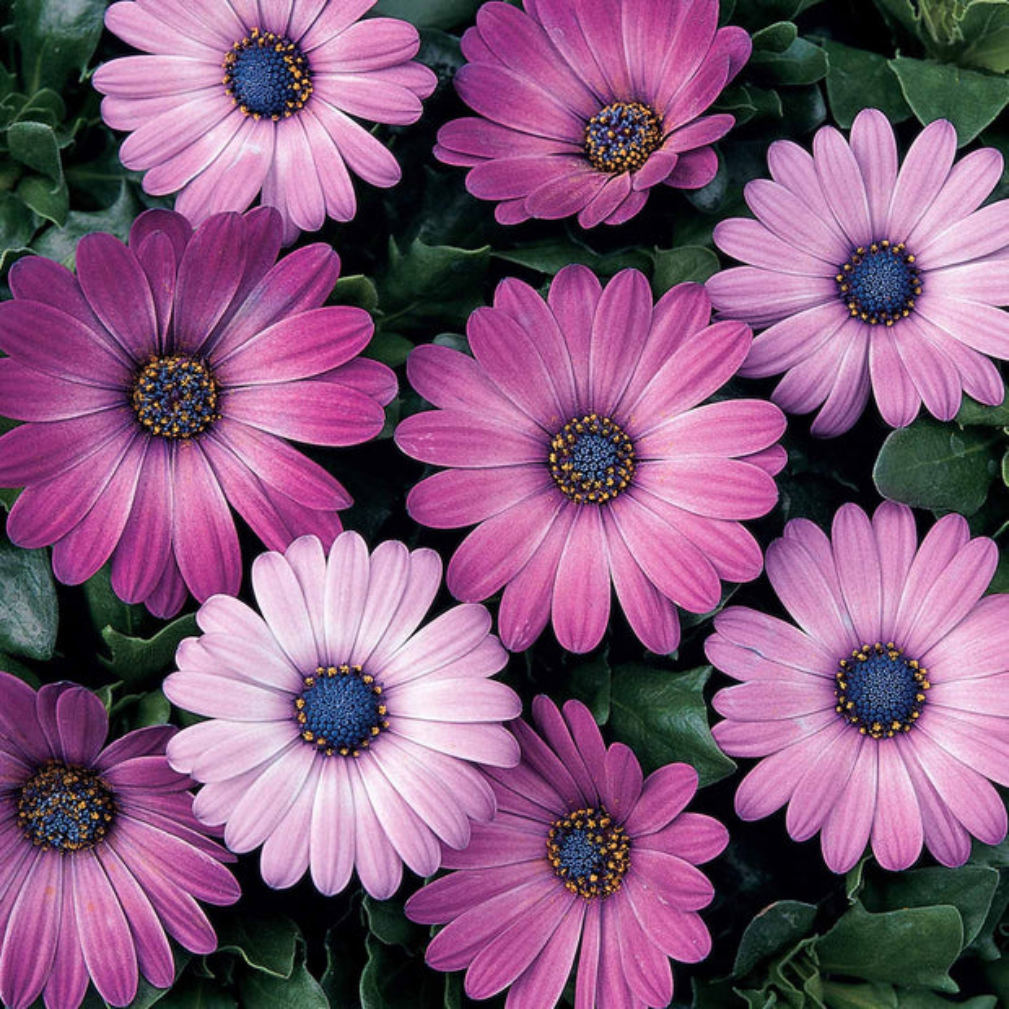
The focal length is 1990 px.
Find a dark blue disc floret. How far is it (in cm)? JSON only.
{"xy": [881, 690], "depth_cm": 32.3}
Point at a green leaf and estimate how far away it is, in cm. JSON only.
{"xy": [938, 892], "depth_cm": 33.1}
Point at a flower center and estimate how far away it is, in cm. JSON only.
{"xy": [65, 808], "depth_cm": 31.1}
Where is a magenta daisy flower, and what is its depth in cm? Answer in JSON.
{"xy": [594, 456], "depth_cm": 31.8}
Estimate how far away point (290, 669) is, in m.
0.305
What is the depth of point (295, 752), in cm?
30.4
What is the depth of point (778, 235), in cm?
32.6
